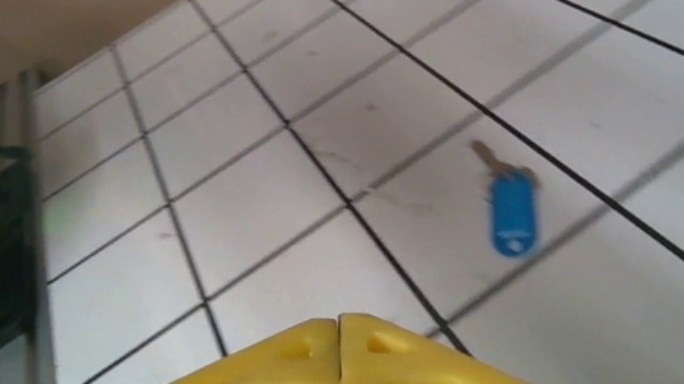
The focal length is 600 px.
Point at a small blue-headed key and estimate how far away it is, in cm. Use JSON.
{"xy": [513, 232], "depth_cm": 29.2}
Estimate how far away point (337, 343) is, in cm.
7.9
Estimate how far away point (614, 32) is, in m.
0.365
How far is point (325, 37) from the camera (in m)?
0.495
